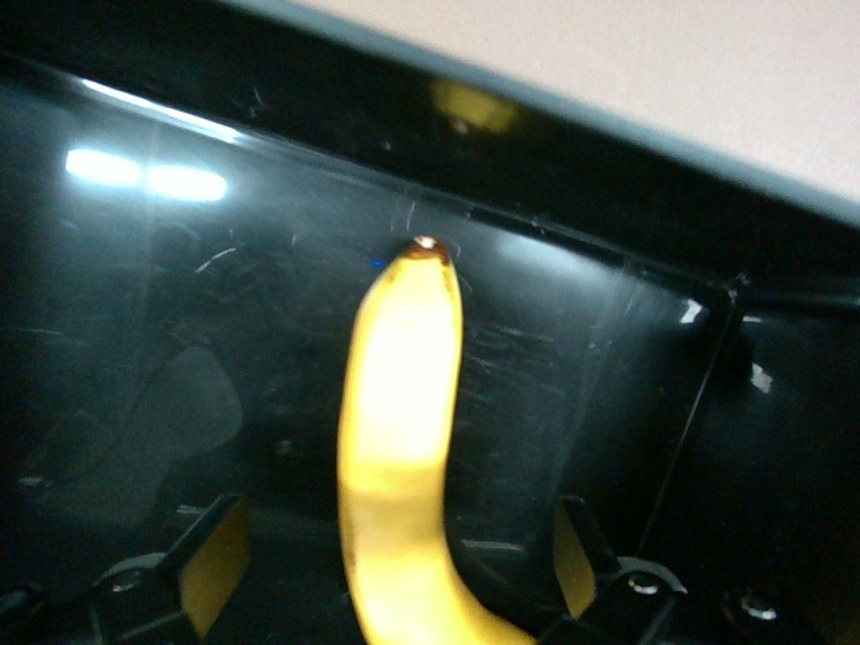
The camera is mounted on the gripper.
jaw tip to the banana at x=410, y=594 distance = 2.5 centimeters.
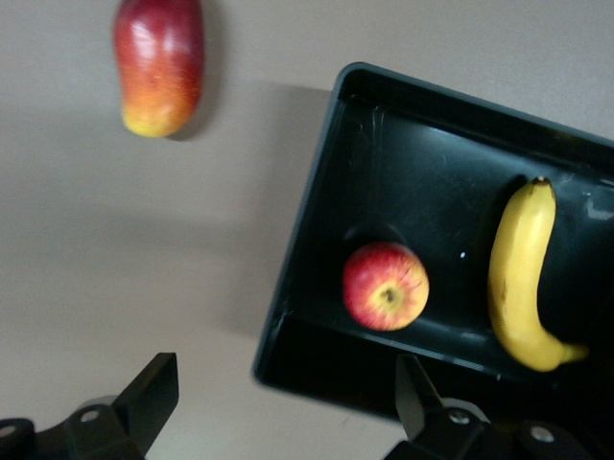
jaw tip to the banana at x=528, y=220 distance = 24.7 centimeters.
